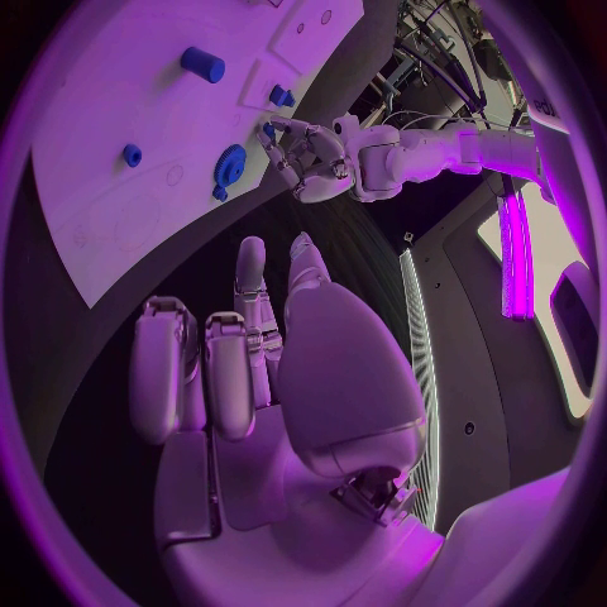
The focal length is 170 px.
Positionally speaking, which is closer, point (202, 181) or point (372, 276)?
point (202, 181)

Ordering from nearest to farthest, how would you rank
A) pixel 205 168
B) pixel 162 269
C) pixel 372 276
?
pixel 205 168, pixel 162 269, pixel 372 276

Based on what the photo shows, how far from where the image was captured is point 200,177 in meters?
0.19

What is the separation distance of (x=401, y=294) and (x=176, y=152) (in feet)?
8.80

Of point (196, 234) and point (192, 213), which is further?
point (196, 234)

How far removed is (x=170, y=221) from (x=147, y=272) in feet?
0.28

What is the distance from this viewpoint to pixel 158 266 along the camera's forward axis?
0.23 meters

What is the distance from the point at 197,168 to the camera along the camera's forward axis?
0.17m

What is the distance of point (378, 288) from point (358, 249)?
1.286 ft

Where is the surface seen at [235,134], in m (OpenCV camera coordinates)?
(-0.090, -0.192, 0.187)

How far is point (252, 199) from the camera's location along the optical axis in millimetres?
432

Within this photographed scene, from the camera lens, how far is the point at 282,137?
32.8 centimetres

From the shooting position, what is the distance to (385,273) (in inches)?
77.33

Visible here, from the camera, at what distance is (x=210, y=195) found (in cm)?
23.9

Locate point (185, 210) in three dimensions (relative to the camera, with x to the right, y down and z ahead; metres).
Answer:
(-0.167, -0.109, 0.204)

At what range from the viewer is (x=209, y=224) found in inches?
12.46

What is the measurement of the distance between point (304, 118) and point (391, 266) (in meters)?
2.42

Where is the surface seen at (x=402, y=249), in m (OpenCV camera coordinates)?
(2.063, -0.849, 2.945)

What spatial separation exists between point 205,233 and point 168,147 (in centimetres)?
22.0

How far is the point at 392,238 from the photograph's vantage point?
2.82 meters

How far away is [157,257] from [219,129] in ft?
0.61

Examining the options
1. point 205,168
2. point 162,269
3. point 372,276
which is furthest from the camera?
point 372,276

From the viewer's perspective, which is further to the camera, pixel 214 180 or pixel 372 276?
pixel 372 276
